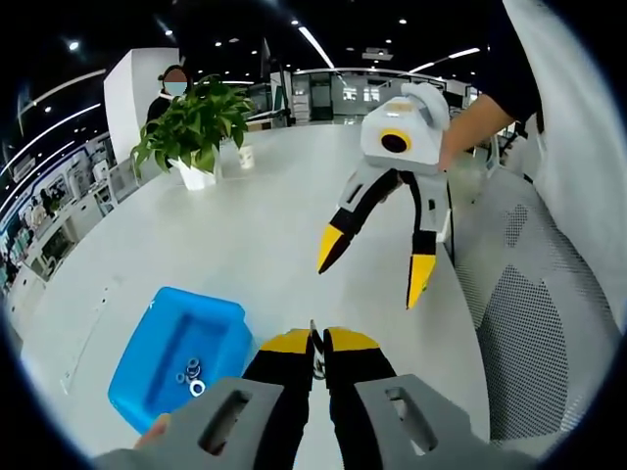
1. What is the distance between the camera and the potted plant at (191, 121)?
14.9 in
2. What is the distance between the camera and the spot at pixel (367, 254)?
11.5 in
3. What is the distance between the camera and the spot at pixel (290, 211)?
15.8 in
